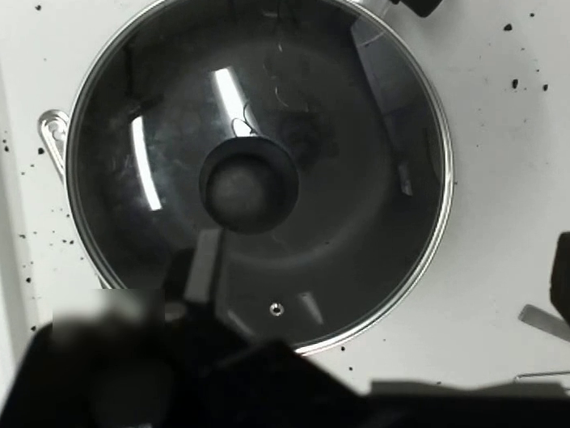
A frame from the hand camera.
### Depth reading at the lid @ (325, 61)? Answer in a sentence.
In camera coordinates, the lid @ (325, 61) has a depth of 442 mm.

### What distance is the point at (130, 91) from the camera at? Answer in a sentence.
The picture puts the point at (130, 91) at a depth of 440 mm.

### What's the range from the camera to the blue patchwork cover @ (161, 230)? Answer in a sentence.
I don't see any blue patchwork cover in this image.

### What's the as-the-crow-flies distance from the point at (538, 150) to the point at (150, 98)? Answer in a sentence.
As the crow flies, the point at (538, 150) to the point at (150, 98) is 309 mm.

